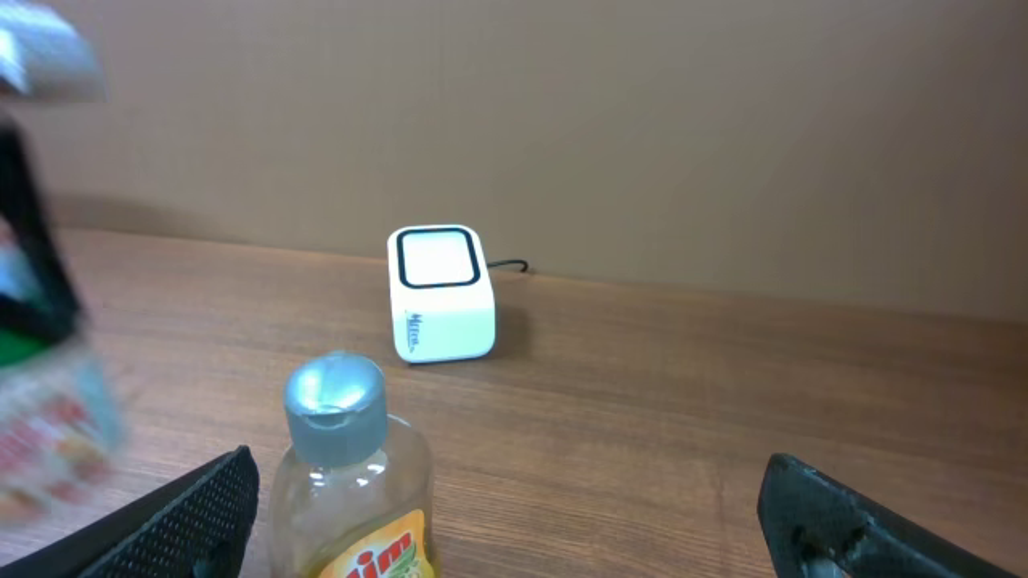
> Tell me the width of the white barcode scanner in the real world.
Close to 9.0 cm.
